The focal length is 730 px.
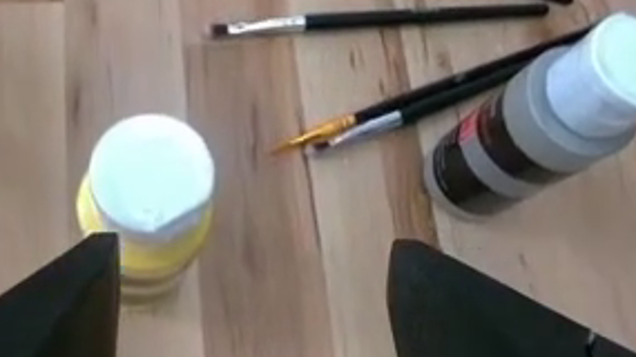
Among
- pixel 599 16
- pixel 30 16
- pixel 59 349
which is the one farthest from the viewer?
pixel 599 16

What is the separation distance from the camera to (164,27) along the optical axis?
272 millimetres

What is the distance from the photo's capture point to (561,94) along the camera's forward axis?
0.206m

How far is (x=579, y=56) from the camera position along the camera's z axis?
0.199 metres

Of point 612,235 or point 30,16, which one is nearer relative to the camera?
point 30,16

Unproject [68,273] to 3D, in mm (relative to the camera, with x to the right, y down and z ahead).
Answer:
(-31, 12, 87)

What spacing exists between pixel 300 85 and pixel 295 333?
0.093m

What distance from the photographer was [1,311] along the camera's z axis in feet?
0.242

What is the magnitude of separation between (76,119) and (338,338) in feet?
0.394

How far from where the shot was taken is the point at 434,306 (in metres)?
0.093

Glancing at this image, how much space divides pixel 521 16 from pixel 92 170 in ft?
0.715

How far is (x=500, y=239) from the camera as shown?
0.281 metres

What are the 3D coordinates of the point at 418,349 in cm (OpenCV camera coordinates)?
(1.3, 2.2, 9.8)

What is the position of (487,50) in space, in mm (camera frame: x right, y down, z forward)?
(67, -52, 307)

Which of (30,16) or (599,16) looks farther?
(599,16)

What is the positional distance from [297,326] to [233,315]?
0.89 inches

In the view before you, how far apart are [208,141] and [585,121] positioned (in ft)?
0.408

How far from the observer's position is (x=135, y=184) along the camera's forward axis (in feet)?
0.512

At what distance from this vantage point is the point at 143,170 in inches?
6.20

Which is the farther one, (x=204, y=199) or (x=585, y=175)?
(x=585, y=175)

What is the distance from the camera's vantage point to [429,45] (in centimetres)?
30.0

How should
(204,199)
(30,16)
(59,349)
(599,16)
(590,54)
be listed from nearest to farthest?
(59,349), (204,199), (590,54), (30,16), (599,16)
